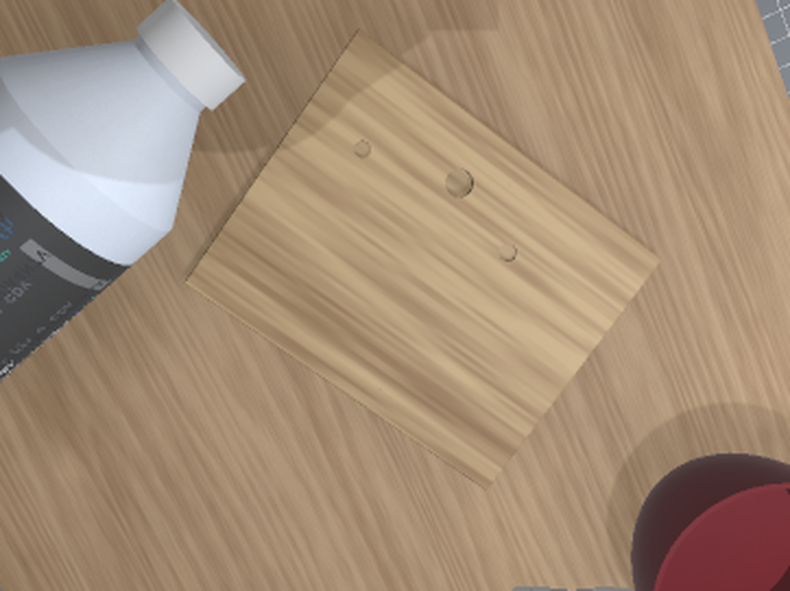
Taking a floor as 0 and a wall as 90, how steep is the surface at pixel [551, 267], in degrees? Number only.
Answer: 0
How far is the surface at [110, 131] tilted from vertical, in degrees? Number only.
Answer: 55
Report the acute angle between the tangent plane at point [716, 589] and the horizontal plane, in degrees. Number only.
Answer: 0
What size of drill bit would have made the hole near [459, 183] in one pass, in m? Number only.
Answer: 0.01
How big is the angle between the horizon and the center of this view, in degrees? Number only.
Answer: 83
